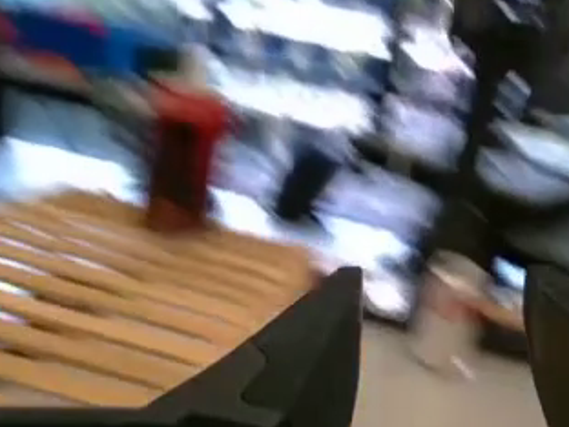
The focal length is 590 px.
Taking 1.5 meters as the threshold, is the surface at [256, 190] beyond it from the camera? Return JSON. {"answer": true}
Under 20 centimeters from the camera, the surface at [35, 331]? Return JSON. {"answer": false}
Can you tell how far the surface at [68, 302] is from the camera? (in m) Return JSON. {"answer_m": 0.394}
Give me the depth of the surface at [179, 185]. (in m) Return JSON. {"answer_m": 0.468}
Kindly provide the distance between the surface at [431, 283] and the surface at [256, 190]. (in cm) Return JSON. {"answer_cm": 286.5}
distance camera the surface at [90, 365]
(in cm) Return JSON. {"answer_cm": 33.0}
